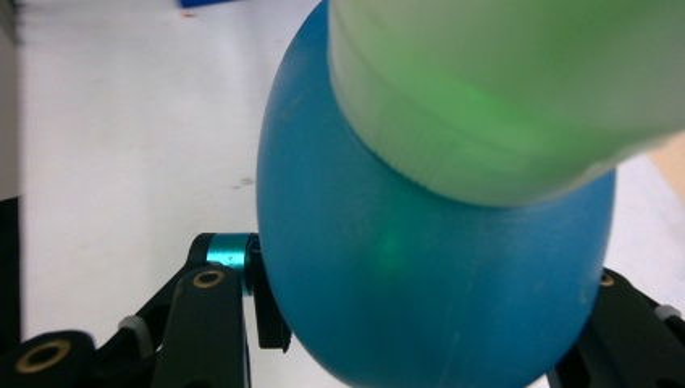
For the surface at [236, 118] versus the surface at [130, 280], the deeper object is the surface at [236, 118].
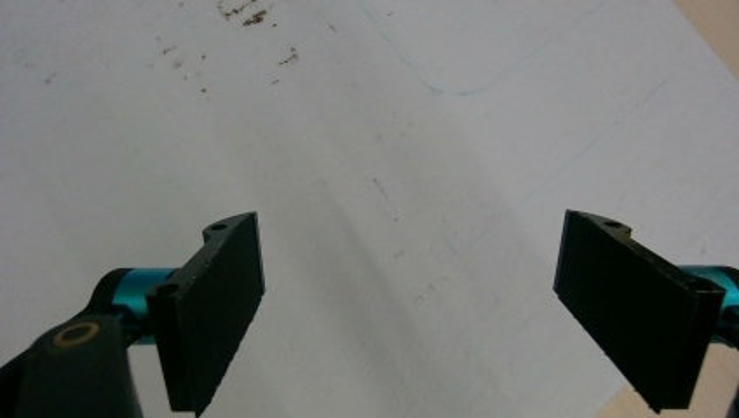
For the surface at [44, 208] versus the surface at [551, 65], the deeper object is the surface at [551, 65].
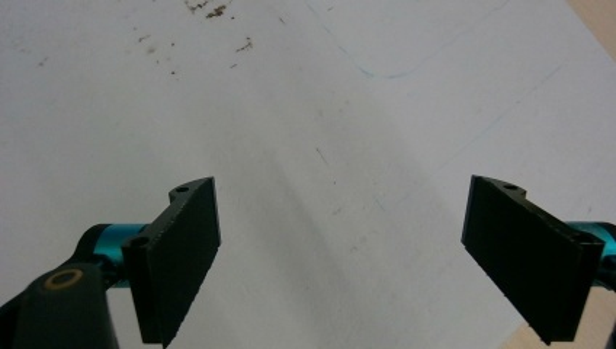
For the surface at [92, 192] versus the surface at [445, 157], the deeper object is the surface at [445, 157].
